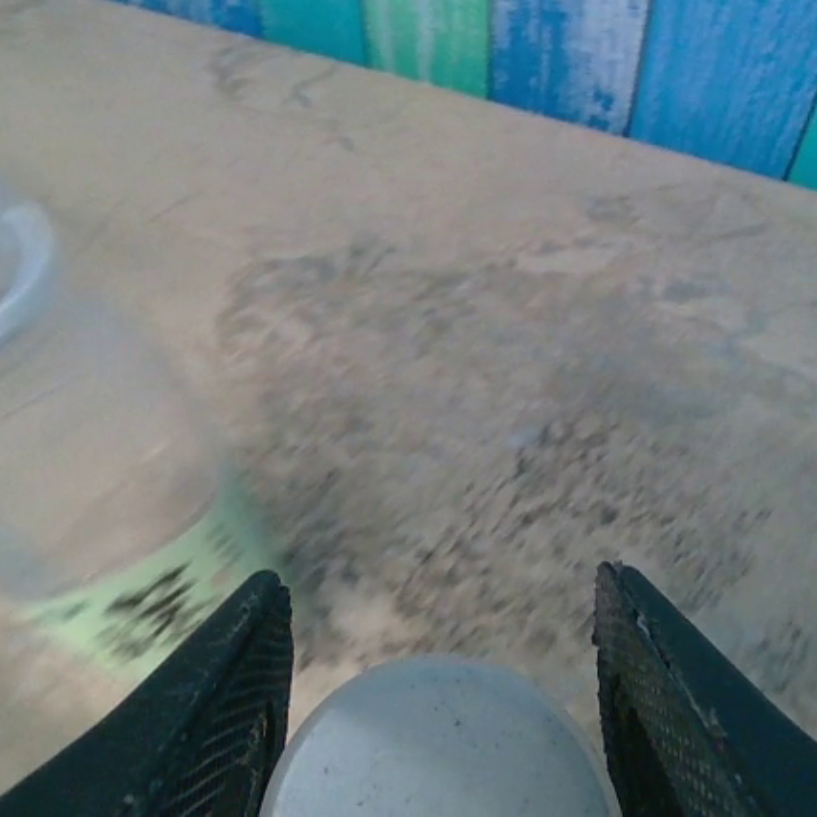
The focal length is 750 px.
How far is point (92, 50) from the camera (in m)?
0.541
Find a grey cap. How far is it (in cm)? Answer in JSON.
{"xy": [438, 741], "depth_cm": 8.0}
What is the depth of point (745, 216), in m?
0.393
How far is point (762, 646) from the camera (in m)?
0.263
